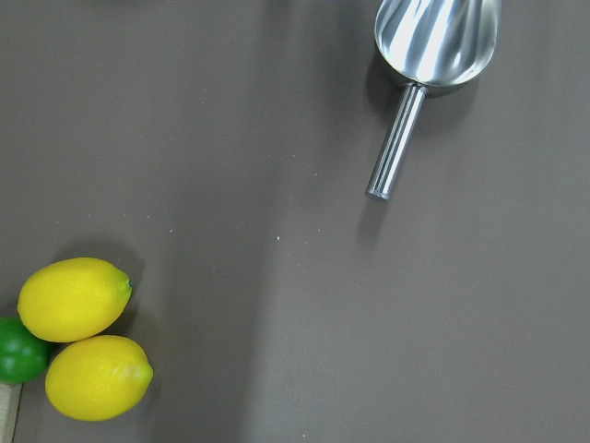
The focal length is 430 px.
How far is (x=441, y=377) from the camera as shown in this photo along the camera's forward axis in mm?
369

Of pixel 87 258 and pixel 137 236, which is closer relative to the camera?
pixel 87 258

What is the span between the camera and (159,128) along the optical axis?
0.388 m

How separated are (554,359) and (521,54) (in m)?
0.264

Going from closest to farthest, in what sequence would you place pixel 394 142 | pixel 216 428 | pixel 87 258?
pixel 394 142 < pixel 87 258 < pixel 216 428

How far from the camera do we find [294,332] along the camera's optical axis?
377mm

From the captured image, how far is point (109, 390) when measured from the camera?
329 mm

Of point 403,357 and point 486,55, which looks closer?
point 486,55

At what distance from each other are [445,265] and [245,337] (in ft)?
0.613

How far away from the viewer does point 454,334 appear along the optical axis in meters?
0.369

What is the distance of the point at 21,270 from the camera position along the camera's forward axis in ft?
1.289

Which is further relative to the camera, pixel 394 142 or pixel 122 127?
pixel 122 127

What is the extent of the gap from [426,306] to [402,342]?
3.8cm

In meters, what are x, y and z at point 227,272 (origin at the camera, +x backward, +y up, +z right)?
(-0.382, -0.047, -0.062)

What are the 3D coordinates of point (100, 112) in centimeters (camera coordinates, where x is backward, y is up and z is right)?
(-39.1, 9.9, -18.0)

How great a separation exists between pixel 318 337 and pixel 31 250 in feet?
0.901

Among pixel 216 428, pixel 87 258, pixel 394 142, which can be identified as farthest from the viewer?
pixel 216 428

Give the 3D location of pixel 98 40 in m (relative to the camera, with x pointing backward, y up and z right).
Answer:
(-0.393, 0.166, -0.183)

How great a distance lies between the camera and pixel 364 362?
373mm

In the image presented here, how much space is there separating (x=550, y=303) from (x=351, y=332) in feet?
0.564

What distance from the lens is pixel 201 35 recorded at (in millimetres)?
387

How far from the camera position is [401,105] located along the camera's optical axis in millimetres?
329

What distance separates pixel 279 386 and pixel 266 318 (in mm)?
60
